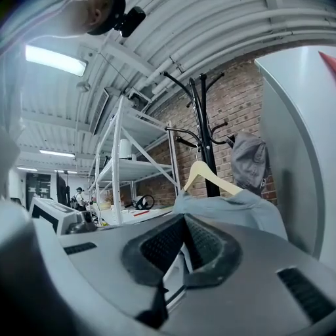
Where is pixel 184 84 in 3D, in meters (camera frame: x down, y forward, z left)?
(-1.189, 1.149, -0.188)

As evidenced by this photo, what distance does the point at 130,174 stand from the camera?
1181mm

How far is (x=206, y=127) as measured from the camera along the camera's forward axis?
0.354 m

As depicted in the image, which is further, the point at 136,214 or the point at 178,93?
the point at 178,93

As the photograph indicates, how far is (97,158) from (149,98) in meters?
1.161

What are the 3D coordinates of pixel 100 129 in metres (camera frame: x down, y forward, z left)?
(-0.856, 2.004, 1.536)

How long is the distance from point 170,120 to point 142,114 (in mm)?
491

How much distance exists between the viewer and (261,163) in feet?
0.692

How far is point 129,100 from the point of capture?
1347 millimetres

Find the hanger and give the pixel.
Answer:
[205, 176]

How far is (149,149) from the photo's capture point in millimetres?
1525

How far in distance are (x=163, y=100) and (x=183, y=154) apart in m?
1.049

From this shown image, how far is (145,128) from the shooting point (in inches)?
41.18

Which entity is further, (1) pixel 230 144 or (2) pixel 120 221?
(2) pixel 120 221

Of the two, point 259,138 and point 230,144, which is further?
point 230,144

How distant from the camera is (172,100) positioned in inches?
51.09

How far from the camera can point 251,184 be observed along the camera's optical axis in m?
0.222

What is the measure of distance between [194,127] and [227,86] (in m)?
0.578
